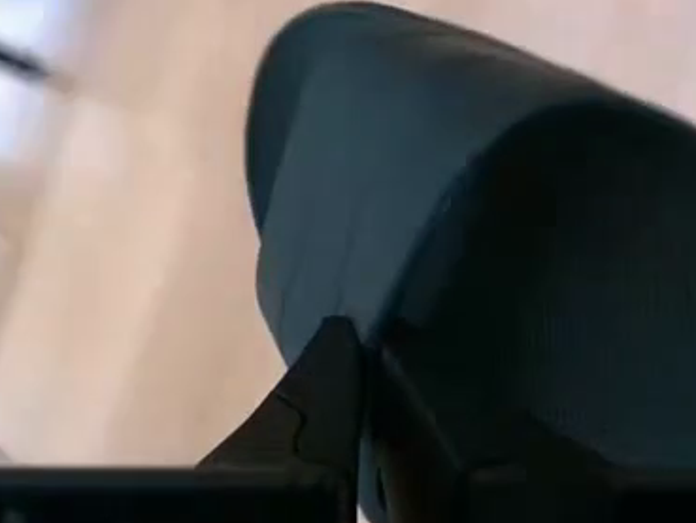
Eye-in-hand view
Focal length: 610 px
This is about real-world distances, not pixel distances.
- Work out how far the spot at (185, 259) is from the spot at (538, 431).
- approximately 0.227 metres
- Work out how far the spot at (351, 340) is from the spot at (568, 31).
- approximately 0.169 metres
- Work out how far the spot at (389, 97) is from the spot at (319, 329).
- approximately 0.050 metres
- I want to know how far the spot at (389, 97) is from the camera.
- approximately 0.119 metres
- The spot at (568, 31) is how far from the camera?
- approximately 0.213 metres
